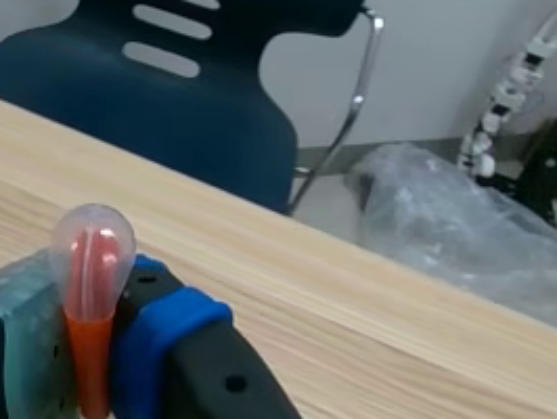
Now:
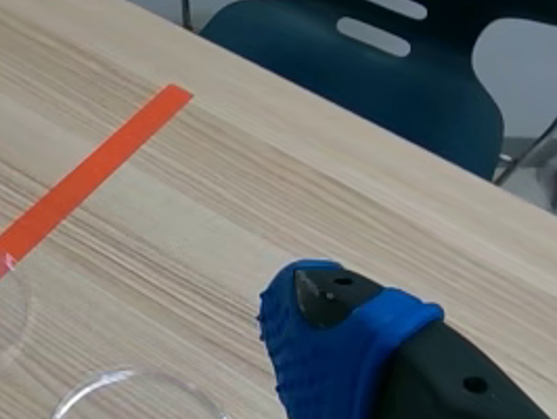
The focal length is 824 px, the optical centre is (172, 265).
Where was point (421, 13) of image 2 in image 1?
[206, 33]
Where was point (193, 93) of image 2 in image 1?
out of view
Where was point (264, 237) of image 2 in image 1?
hidden
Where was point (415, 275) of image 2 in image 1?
hidden
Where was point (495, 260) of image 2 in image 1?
[267, 291]
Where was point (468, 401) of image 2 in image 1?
on the gripper
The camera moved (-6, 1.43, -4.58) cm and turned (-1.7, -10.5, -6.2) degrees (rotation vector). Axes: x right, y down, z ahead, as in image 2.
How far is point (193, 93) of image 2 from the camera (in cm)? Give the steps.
Match in image 1: out of view, so can't triangulate
Depth by eye ≈ 56.8 cm
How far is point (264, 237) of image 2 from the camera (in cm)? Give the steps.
Match in image 1: hidden, so can't triangulate
Depth by eye ≈ 49.7 cm
